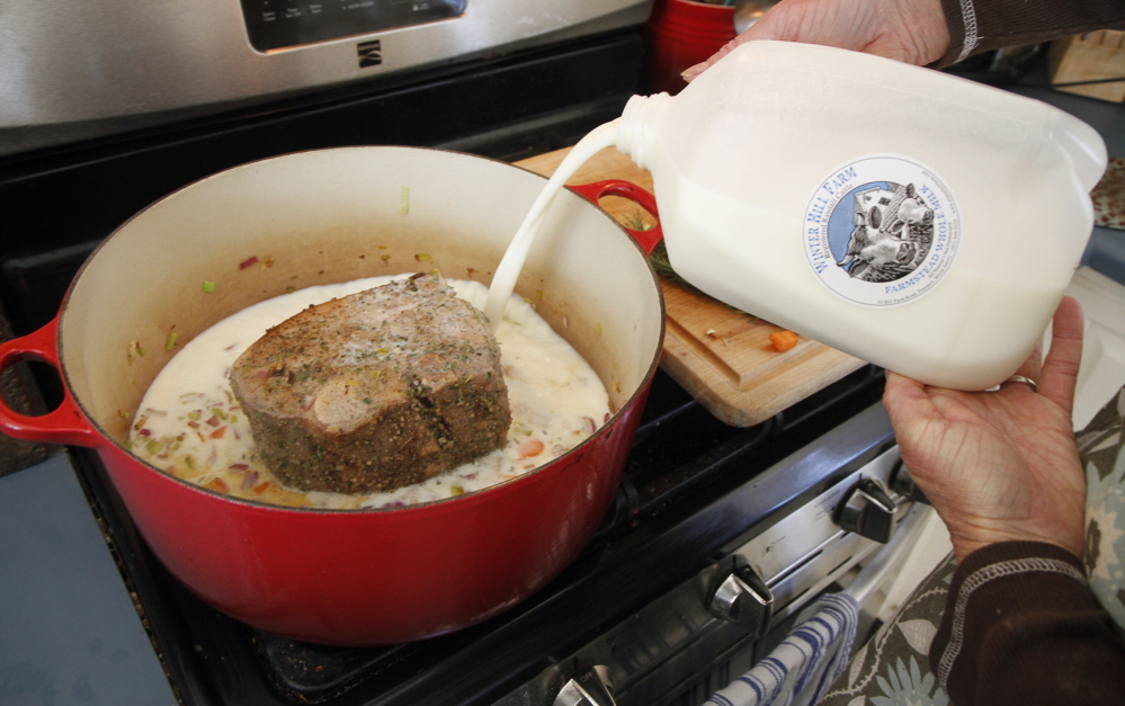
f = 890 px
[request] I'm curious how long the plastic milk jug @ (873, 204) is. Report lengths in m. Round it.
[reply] 0.25 m
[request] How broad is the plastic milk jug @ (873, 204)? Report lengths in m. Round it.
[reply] 0.15 m
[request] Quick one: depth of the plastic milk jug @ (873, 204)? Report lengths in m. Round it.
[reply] 0.45 m
